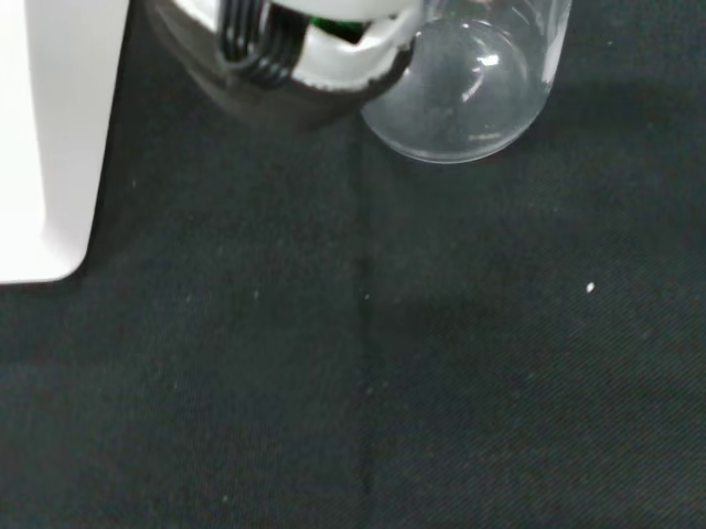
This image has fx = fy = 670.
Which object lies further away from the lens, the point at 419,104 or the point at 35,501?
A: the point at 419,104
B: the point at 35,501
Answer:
A: the point at 419,104
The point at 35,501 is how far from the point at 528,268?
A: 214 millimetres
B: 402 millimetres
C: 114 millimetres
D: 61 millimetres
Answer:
C: 114 millimetres
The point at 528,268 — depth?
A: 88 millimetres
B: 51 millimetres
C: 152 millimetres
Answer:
C: 152 millimetres
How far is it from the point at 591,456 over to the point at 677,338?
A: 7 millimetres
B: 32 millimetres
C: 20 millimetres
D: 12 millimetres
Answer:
B: 32 millimetres
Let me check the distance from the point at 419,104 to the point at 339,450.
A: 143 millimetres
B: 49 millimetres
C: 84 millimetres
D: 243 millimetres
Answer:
C: 84 millimetres
